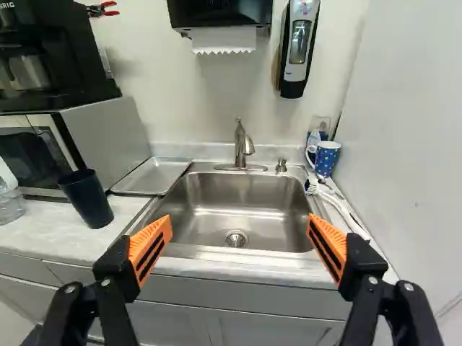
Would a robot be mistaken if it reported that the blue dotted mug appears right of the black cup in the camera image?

no

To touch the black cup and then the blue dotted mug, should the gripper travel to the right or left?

right

